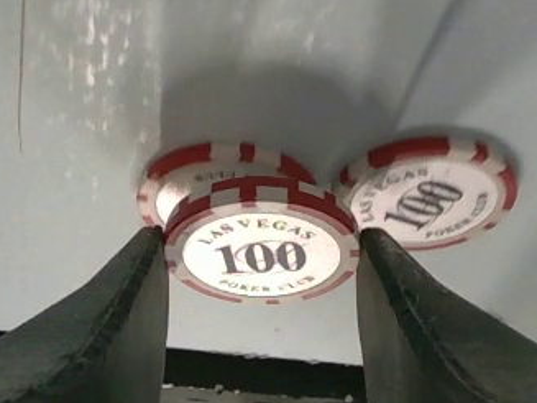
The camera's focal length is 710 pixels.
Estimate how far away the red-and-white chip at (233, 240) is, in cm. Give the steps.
True span ≈ 3.8 cm
Endpoints: (166, 240), (357, 240)
Span in the image = 357 - 166 = 191 px
Depth = focal length × true span / span in the image = 710 × 3.8 / 191 = 14.1 cm
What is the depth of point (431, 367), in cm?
8.1
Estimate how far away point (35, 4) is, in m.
0.115
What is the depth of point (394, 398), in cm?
10.5
